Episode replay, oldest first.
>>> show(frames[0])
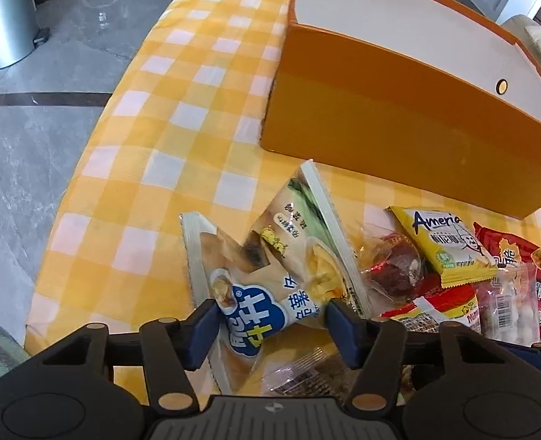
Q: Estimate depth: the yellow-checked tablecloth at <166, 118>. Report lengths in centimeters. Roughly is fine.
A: 26 cm
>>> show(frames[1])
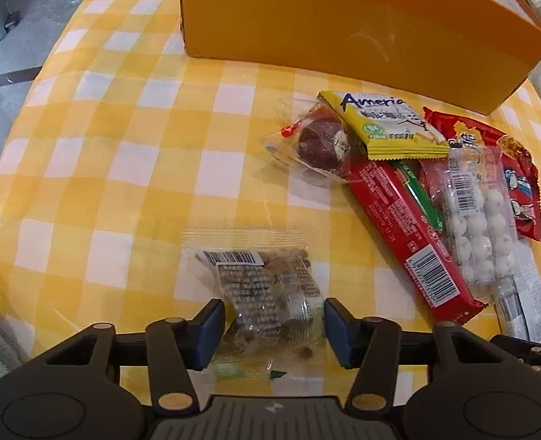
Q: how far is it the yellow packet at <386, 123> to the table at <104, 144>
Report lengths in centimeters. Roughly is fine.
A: 18 cm
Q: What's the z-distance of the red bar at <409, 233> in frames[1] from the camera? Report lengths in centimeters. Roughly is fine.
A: 18 cm
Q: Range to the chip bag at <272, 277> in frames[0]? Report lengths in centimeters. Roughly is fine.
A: 14 cm
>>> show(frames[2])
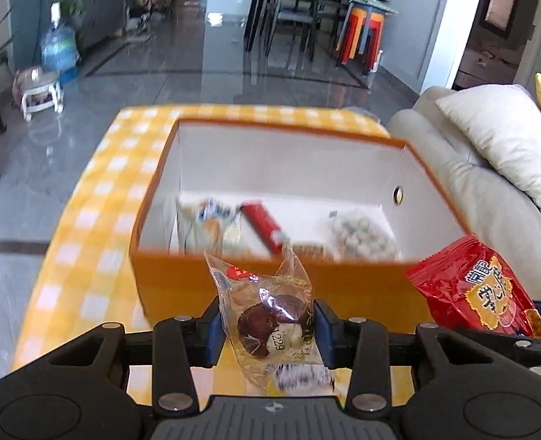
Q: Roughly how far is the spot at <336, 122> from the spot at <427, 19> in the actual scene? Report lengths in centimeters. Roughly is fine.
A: 204 cm
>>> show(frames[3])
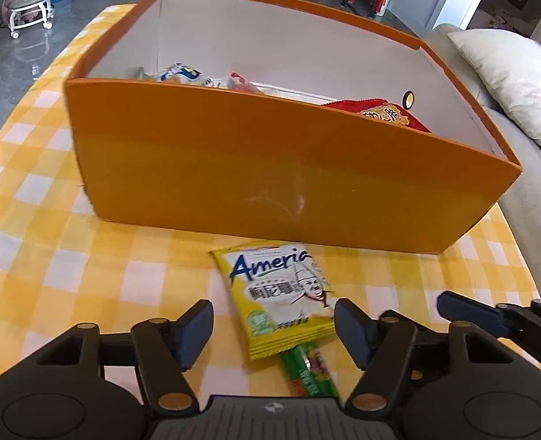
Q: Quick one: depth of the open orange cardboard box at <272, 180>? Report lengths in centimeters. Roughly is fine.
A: 19 cm
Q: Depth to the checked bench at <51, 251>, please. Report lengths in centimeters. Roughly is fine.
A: 19 cm
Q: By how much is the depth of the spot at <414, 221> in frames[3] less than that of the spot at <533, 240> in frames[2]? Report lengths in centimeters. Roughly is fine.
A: 26 cm
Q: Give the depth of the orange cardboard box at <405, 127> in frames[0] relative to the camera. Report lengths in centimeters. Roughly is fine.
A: 21 cm
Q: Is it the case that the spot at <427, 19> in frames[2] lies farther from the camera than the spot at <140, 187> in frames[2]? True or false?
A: True
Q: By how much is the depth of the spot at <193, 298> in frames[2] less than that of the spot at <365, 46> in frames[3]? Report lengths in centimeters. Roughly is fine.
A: 8 cm
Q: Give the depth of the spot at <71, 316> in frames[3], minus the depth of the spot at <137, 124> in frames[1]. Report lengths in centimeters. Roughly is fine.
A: -4 cm
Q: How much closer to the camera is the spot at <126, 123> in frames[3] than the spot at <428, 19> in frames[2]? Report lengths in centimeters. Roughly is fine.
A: 174 cm
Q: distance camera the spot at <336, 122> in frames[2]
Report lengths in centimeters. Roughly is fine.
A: 67 cm
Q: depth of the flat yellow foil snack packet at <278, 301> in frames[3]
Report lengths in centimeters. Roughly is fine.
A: 18 cm
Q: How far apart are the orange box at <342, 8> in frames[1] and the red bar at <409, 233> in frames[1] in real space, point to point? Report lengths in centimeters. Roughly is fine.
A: 16 cm
